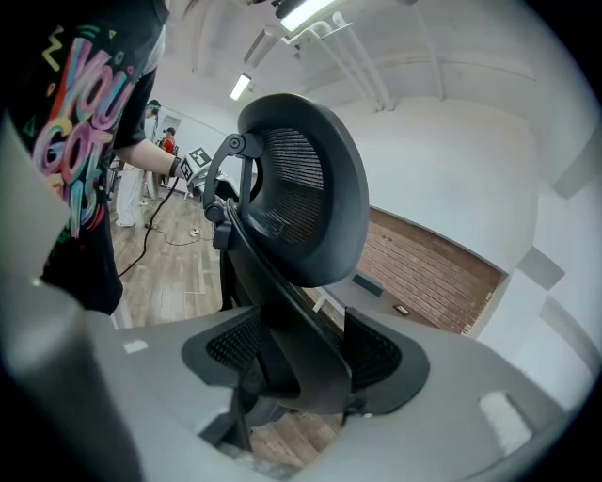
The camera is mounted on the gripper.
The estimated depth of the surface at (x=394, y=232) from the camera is 1.22 m.
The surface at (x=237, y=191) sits 0.42 m from the camera.
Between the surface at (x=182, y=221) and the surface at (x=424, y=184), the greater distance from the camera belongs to the surface at (x=182, y=221).
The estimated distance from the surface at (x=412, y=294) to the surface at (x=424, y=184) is 0.99 m.
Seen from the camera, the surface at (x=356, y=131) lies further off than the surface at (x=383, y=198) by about 0.31 m.
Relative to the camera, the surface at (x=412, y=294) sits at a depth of 1.01 m.
